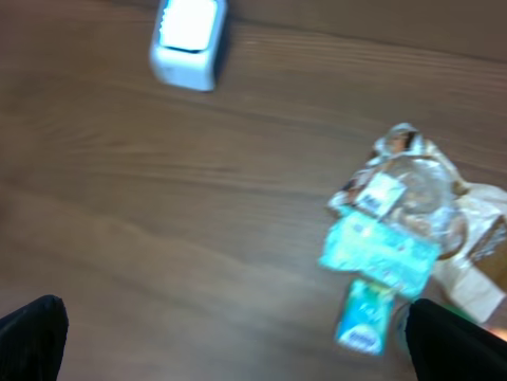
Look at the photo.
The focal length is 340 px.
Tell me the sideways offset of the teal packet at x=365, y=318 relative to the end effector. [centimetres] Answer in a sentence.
I need to move sideways to line up with the teal packet at x=365, y=318, and the move is 13.9cm right.
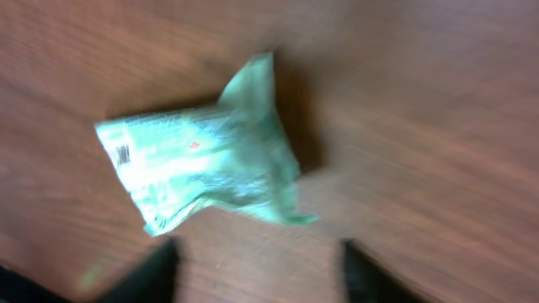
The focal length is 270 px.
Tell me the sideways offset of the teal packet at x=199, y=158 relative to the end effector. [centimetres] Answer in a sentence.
I need to move sideways to line up with the teal packet at x=199, y=158, and the move is 3.0cm left.
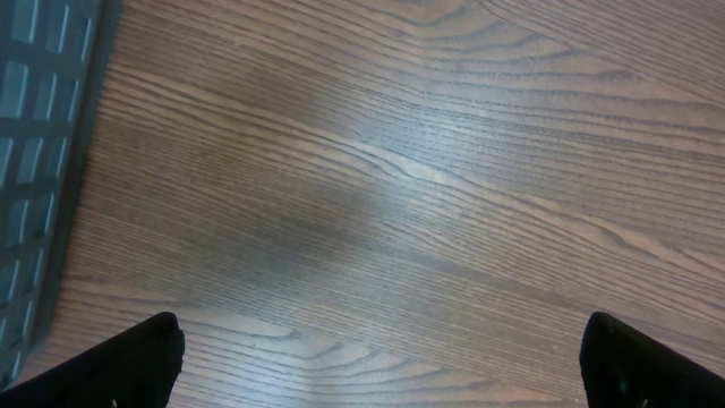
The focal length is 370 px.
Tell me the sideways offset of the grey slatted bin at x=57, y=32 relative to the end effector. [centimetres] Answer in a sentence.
I need to move sideways to line up with the grey slatted bin at x=57, y=32, and the move is 15.9cm left.
